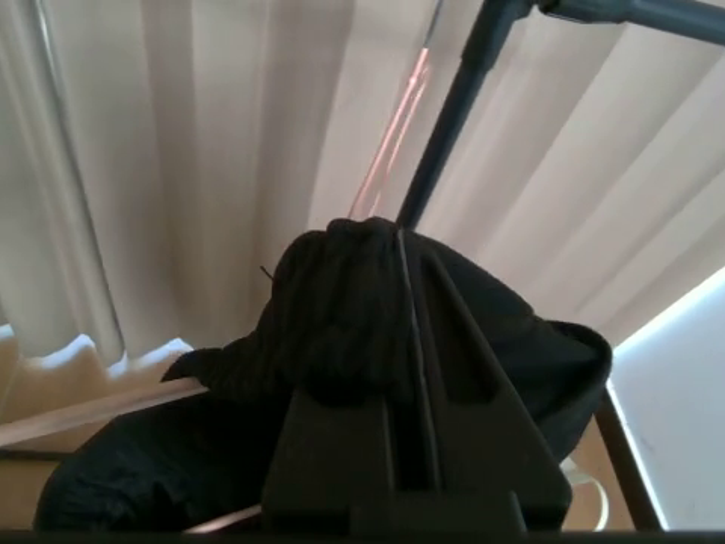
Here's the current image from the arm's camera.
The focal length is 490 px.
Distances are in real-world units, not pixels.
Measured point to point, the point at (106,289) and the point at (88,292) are 40 mm apart.
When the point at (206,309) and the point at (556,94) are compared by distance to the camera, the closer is the point at (556,94).
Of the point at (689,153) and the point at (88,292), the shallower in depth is the point at (689,153).
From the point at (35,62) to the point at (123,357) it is 781 mm.
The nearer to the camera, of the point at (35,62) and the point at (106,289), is the point at (35,62).
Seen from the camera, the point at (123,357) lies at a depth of 1217 mm.
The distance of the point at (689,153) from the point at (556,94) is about 315 mm.
